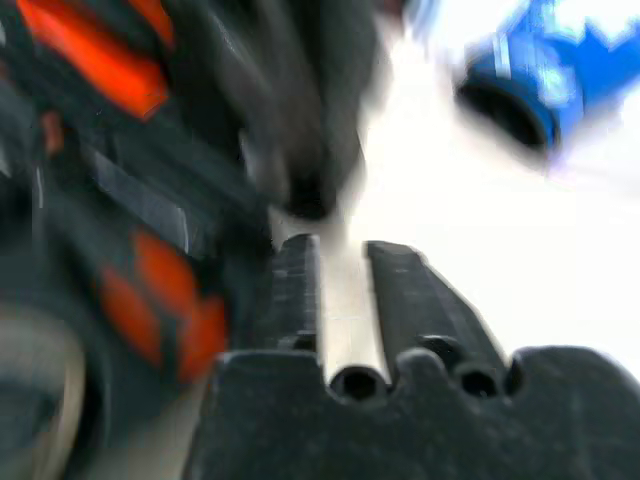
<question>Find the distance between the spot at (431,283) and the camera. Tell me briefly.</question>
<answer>That's 8.4 centimetres.</answer>
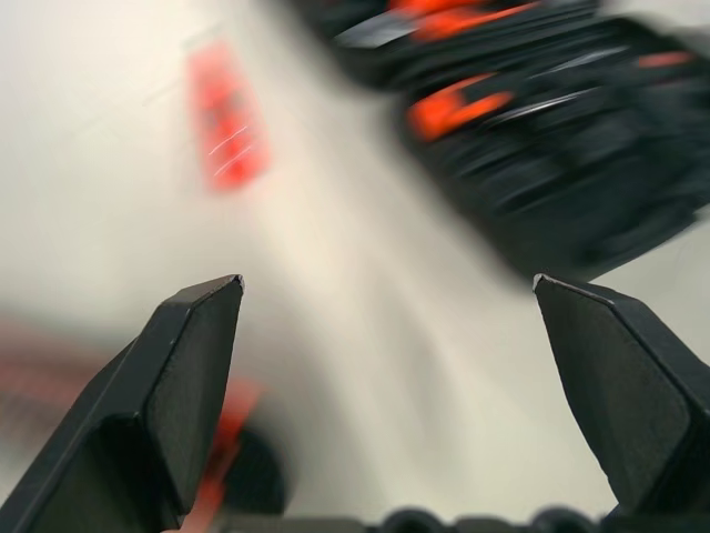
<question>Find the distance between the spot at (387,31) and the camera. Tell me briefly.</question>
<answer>That's 24.2 centimetres.</answer>
